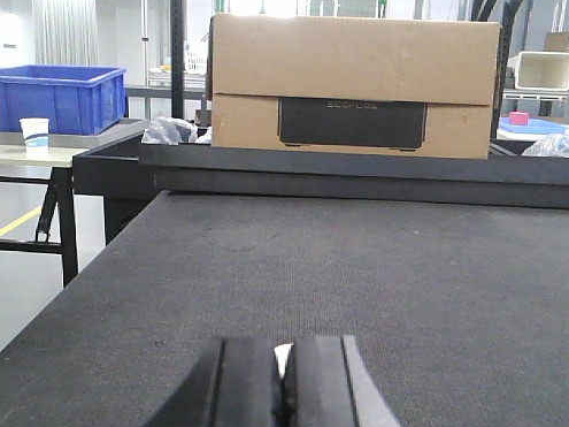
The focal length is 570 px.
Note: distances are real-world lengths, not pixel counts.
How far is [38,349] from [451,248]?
49.7 cm

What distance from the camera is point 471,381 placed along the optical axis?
1.405ft

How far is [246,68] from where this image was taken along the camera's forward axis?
964 mm

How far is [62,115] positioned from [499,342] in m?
1.274

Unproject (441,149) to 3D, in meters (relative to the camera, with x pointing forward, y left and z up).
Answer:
(1.002, -0.275, 0.113)

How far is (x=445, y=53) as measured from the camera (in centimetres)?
96.4

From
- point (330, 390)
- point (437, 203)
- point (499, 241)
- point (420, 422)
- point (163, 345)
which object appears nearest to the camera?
point (330, 390)

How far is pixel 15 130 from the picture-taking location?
142.4 cm

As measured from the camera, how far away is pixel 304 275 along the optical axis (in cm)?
61.8

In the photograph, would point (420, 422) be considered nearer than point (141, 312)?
Yes

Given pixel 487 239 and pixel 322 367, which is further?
pixel 487 239

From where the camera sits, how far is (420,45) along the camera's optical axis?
96.1 cm

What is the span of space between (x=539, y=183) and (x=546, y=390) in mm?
590

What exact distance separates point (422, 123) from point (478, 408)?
2.199 feet

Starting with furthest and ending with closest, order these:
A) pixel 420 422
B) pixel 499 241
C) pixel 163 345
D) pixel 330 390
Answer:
1. pixel 499 241
2. pixel 163 345
3. pixel 420 422
4. pixel 330 390

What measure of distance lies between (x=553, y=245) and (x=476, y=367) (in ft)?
1.222

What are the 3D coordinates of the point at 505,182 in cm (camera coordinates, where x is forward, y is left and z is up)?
(93.6, -35.9, 5.1)

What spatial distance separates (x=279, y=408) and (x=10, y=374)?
0.393 metres

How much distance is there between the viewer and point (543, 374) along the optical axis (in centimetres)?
44.2

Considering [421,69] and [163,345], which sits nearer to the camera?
[163,345]

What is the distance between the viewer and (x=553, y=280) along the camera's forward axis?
634 mm

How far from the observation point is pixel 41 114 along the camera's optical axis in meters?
1.436

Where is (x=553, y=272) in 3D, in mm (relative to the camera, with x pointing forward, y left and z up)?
(659, -306, -67)
